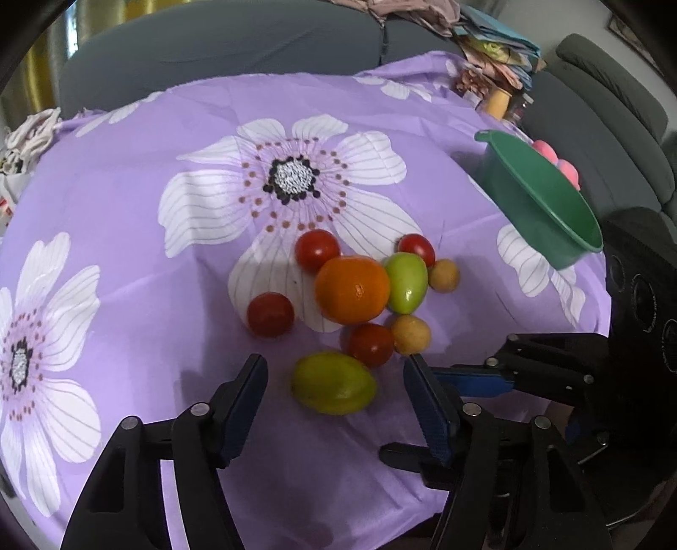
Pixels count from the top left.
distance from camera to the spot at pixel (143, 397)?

About 11.1 cm

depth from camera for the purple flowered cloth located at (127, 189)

About 17.5 cm

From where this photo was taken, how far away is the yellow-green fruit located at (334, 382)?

About 12.3 cm

